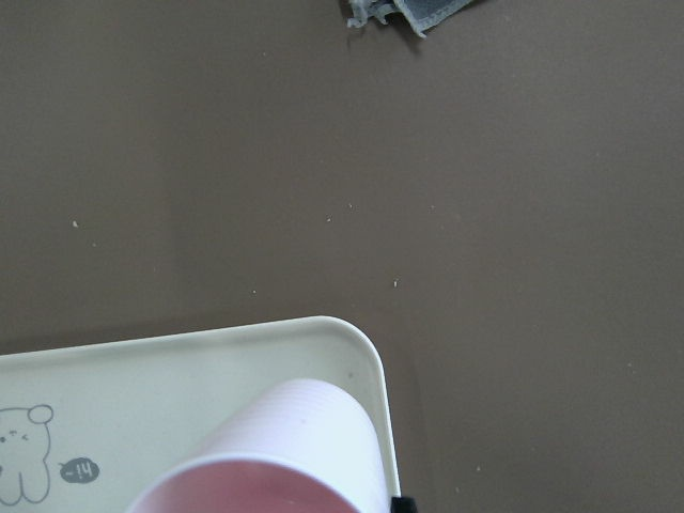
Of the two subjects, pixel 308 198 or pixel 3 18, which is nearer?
pixel 308 198

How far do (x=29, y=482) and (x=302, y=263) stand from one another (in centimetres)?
23.3

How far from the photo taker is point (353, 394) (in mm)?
284

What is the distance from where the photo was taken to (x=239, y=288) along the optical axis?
299 millimetres

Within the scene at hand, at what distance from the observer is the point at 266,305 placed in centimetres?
29.5

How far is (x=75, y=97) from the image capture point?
32.2 centimetres

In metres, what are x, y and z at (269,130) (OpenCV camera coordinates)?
(-0.044, -0.075, 0.297)

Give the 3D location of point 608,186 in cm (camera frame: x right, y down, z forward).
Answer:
(14.1, -3.6, 26.2)

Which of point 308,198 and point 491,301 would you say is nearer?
point 491,301

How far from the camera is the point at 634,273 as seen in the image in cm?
25.9

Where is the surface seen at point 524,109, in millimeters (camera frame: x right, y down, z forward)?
(99, -80, 271)

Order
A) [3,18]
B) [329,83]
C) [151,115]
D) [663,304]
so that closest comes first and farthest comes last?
1. [663,304]
2. [329,83]
3. [151,115]
4. [3,18]

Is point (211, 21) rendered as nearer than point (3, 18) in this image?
Yes

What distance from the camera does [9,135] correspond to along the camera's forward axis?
0.331 m

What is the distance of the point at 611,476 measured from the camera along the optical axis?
25.9cm

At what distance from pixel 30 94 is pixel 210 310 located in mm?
192

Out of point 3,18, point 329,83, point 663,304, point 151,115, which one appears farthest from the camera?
point 3,18

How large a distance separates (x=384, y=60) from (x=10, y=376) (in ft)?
1.028

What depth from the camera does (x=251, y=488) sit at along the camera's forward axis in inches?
7.64

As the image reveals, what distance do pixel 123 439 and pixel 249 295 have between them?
0.123m

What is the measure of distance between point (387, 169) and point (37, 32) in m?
0.254

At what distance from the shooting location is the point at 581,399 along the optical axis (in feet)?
0.861

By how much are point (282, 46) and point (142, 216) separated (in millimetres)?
136
